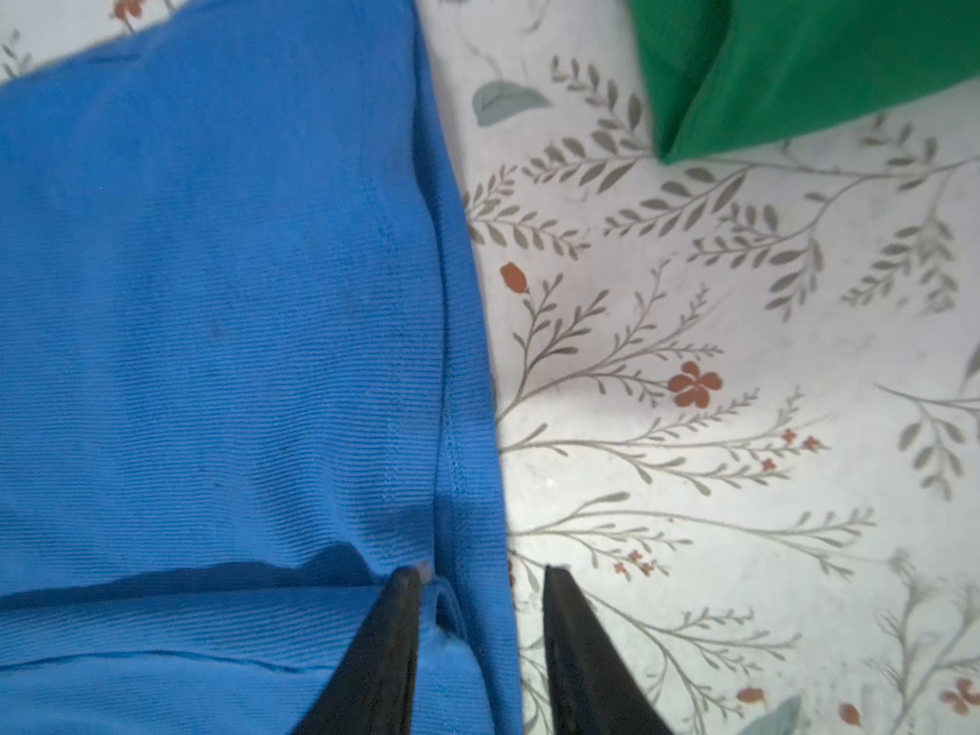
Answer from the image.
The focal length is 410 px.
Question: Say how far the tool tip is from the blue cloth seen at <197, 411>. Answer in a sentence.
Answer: The Euclidean distance from the gripper fingertips to the blue cloth seen at <197, 411> is 11.6 centimetres.

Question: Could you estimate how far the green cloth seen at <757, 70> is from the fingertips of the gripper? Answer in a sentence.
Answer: The gap from the gripper tips to the green cloth seen at <757, 70> is around 12.9 centimetres.

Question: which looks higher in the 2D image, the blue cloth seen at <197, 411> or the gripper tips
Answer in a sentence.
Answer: In the 2D image, the blue cloth seen at <197, 411> appears higher than the gripper tips.

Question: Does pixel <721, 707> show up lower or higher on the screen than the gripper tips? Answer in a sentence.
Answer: Pixel <721, 707> is lower in the photo.

